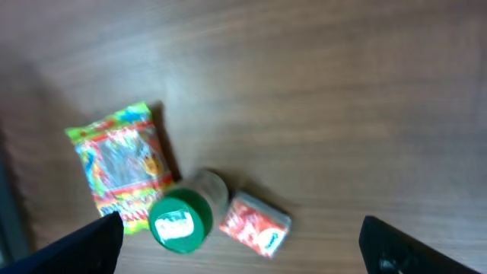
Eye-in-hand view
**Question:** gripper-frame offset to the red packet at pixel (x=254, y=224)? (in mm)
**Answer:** 14 mm right, 140 mm down, 145 mm forward

